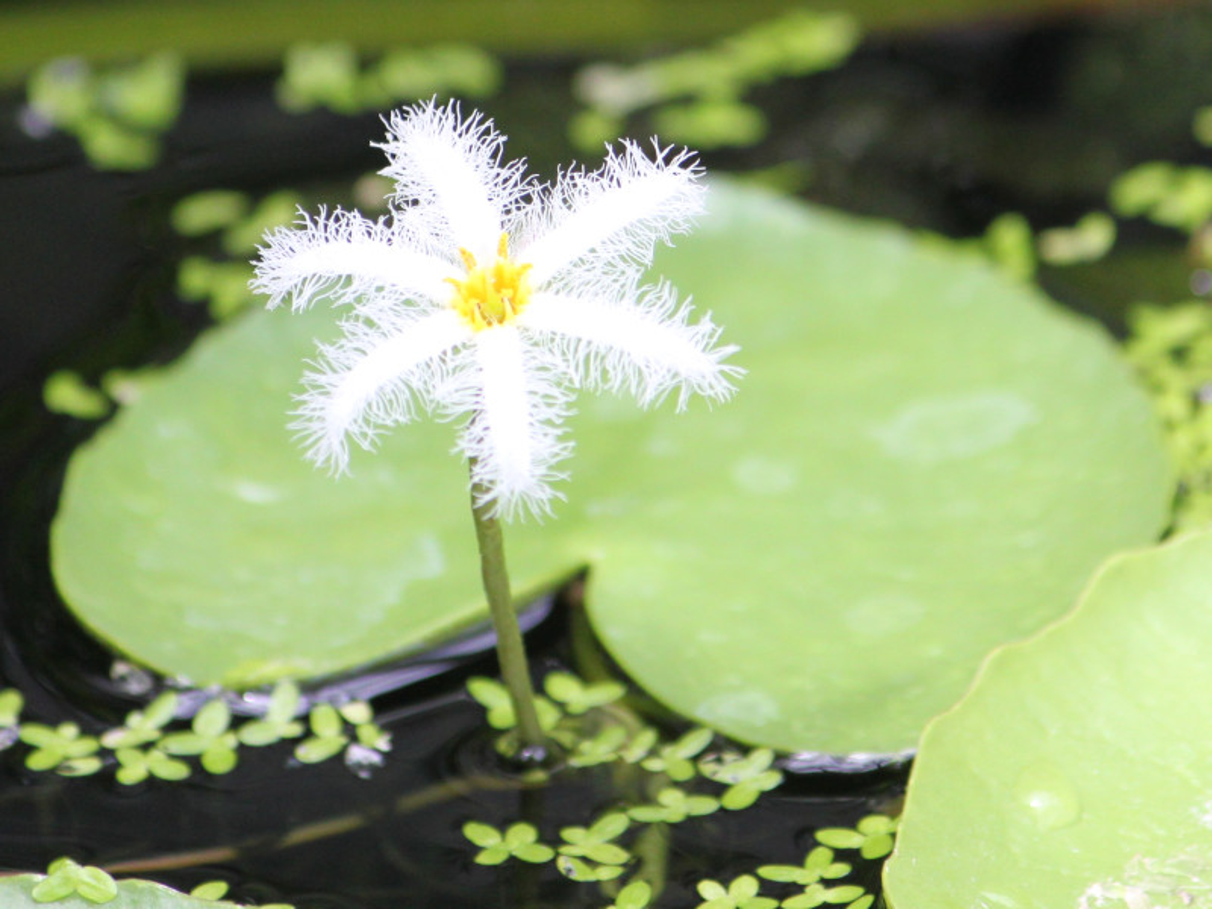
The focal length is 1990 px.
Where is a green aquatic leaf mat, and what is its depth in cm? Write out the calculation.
Location: (680, 518)
Endpoints: (59, 549), (1158, 450)
Span in pixels = sqrt((1158 - 59)**2 + (549 - 450)**2) = 1103 px
Real span ~ 5.7 cm
Distance from the camera = focal length * real span / span in pixels = 1990 * 5.7 / 1103 = 10.3 cm
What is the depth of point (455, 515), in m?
0.10
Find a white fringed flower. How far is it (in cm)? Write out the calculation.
Location: (494, 299)
Endpoints: (271, 303), (667, 285)
Span in pixels = sqrt((667 - 271)**2 + (303 - 285)**2) = 396 px
Real span ~ 1.6 cm
Distance from the camera = focal length * real span / span in pixels = 1990 * 1.6 / 396 = 8.0 cm
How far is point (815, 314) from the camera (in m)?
0.12
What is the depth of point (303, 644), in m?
0.10
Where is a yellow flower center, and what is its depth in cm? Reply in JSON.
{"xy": [491, 288], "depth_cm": 8.0}
